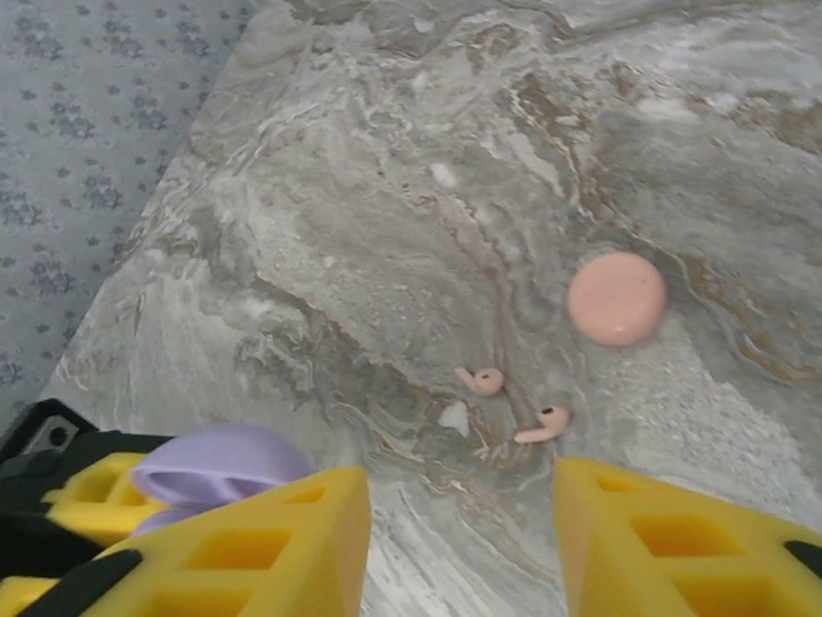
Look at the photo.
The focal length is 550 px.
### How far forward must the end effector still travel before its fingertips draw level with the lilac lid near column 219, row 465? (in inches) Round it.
Along the gripper's pointing direction, the lilac lid near column 219, row 465 lies ahead of the fingertips by 1 inch.

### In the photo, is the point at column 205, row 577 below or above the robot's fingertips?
In the photo, the point at column 205, row 577 is below the robot's fingertips.

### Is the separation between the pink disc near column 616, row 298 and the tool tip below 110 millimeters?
No.

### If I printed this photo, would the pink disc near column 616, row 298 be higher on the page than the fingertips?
Yes.

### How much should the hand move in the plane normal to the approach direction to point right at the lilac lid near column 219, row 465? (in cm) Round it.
In the gripper's own frame, pointing the fingers straight at the lilac lid near column 219, row 465 calls for a shift of 6 centimeters to the left and 2 centimeters down.

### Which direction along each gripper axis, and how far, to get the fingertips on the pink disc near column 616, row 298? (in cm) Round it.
Using the gripper's own axes, the move from the fingertips to the pink disc near column 616, row 298 is 8 centimeters to the right, 5 centimeters down and 17 centimeters forward.

